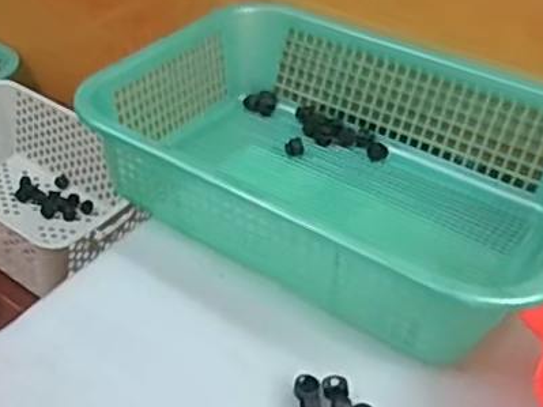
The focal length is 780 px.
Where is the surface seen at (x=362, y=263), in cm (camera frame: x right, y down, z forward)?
(5.9, 4.0, 56.0)

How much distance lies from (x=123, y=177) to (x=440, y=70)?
0.325 meters

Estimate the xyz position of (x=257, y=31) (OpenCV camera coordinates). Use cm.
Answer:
(-1.6, -17.6, 81.4)

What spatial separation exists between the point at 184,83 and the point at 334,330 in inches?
12.00

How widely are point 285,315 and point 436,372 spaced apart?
108mm

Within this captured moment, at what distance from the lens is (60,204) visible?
991 millimetres

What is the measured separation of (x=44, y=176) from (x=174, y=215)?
46.0 cm

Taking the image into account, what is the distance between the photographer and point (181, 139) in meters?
0.758

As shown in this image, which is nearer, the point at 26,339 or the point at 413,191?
the point at 26,339

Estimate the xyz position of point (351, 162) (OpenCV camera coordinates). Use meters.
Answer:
(0.072, -0.039, 0.771)

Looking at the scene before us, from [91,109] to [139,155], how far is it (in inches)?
2.49

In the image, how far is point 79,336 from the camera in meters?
0.564

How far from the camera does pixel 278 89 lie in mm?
840

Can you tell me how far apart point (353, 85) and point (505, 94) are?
0.146 m

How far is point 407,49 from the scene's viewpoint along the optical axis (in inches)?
31.28

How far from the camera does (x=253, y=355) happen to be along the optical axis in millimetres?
568

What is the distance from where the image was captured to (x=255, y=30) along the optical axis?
0.811 m

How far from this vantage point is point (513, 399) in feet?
1.837

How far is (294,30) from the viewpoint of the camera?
32.01 inches
